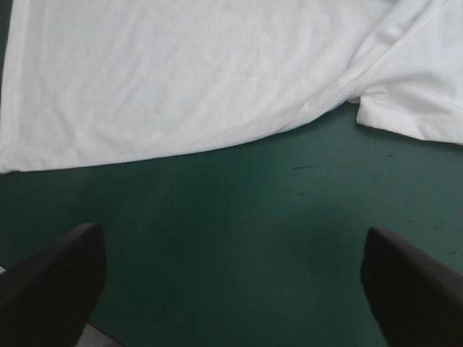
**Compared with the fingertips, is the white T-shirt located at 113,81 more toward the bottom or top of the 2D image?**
top

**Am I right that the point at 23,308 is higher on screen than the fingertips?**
no

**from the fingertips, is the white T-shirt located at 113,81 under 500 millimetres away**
yes

